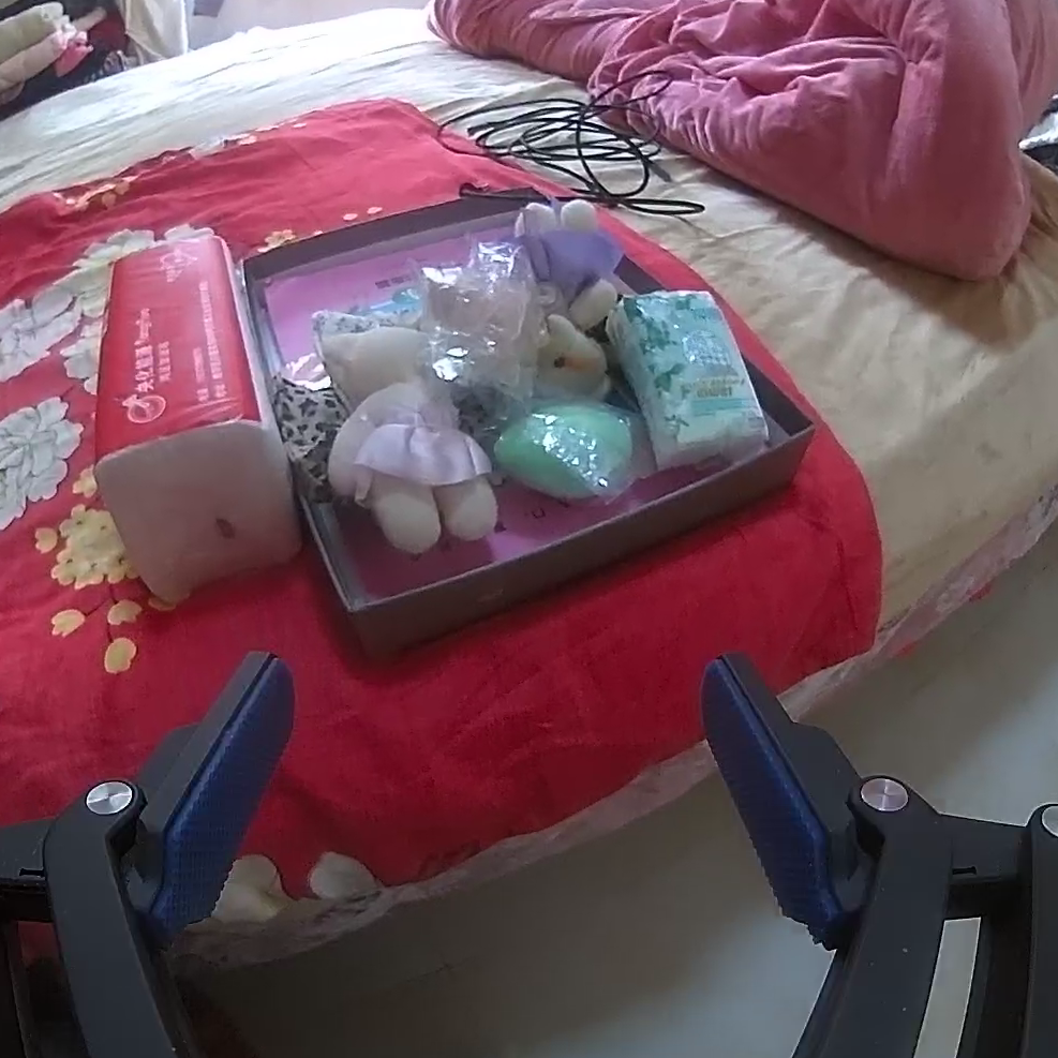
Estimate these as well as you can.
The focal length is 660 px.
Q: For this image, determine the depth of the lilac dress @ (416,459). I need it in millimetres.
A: 250
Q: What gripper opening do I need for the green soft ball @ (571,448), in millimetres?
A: 43
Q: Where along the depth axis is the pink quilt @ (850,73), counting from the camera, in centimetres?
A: 41.3
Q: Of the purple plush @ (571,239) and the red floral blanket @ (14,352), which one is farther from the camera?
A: red floral blanket
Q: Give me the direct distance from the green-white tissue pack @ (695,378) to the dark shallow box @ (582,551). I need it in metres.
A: 0.089
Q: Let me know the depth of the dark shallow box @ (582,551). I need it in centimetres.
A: 26.0
